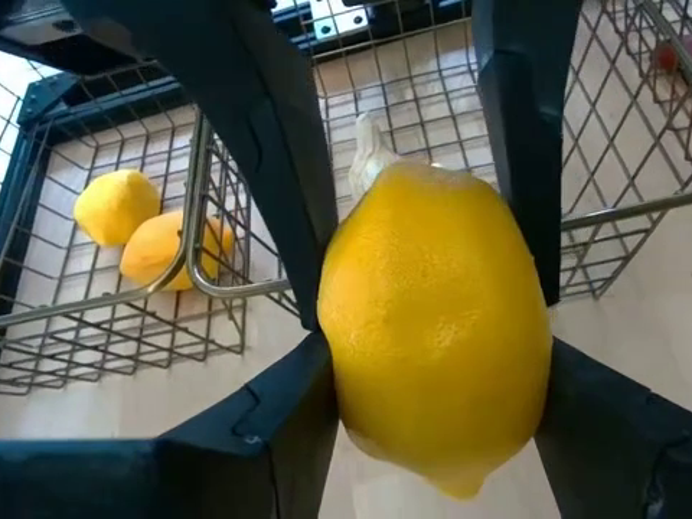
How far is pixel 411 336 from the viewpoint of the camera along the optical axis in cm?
8.0

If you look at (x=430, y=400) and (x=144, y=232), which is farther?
(x=144, y=232)

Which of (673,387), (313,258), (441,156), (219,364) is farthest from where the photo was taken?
(441,156)

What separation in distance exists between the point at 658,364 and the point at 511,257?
0.208m

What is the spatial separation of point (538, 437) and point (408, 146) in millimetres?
297

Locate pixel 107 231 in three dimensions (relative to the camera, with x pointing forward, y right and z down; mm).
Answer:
(357, -172, -20)

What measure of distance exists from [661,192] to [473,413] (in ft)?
0.921

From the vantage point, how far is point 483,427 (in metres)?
0.079

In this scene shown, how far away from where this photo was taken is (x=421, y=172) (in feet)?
0.320

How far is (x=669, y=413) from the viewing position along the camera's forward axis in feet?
0.204

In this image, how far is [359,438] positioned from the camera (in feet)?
0.291

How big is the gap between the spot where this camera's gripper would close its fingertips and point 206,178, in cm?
15.0

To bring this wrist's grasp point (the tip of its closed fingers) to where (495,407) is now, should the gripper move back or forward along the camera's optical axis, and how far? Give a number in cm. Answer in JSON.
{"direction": "back", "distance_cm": 2.9}

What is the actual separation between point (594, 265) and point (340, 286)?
234mm

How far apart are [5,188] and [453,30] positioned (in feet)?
1.364

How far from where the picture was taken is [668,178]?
284 millimetres

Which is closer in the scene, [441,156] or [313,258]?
[313,258]

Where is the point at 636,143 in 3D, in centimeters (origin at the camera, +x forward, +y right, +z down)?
(30.4, 20.2, -8.1)

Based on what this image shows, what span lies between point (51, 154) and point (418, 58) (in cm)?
35.4

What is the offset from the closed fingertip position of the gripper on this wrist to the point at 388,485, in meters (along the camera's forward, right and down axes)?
(0.134, 0.001, 0.098)

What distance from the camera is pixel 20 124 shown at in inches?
18.40

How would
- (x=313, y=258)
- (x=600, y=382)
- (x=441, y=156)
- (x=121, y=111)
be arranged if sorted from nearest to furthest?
(x=600, y=382), (x=313, y=258), (x=441, y=156), (x=121, y=111)

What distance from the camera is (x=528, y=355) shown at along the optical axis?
0.262ft

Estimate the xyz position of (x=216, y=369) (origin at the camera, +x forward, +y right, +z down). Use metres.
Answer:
(0.306, -0.081, 0.070)

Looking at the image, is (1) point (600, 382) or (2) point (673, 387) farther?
(2) point (673, 387)

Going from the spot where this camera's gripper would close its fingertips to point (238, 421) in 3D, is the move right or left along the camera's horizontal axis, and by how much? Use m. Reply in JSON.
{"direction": "left", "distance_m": 0.036}

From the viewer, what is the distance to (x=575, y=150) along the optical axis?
314mm
